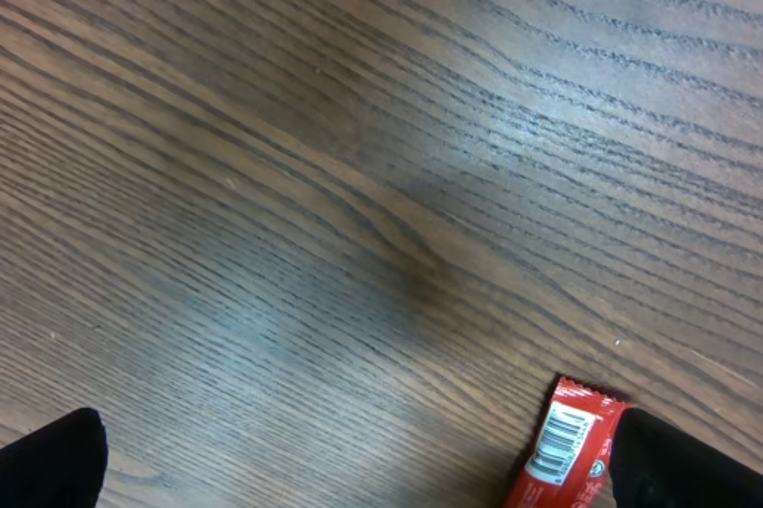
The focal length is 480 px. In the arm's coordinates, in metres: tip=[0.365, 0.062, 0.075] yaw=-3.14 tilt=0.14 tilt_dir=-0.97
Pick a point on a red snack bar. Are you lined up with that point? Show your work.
Red snack bar: at (563, 476)
Going straight down, the gripper lands at: (366, 285)
Offset right in the picture ≈ 0.082 m
Offset up in the picture ≈ -0.080 m
Picture right, in the arm's axes = (cos(yaw), sin(yaw)) = (cos(-3.14), sin(-3.14)) = (-1.000, -0.002)
Picture up, in the arm's axes = (-sin(yaw), cos(yaw)) = (0.002, -1.000)
Move = offset right × picture right + offset up × picture up = 0.082 × (-1.000, -0.002) + (-0.080) × (0.002, -1.000) = (-0.082, 0.080) m
Goal = tip + move = (0.365, 0.062) + (-0.082, 0.080) = (0.283, 0.142) m
Distance to move = √((-0.082)² + 0.080²) = 0.115 m
Lined up (within 0.02 m)? 0.115 ≥ 0.02, so no
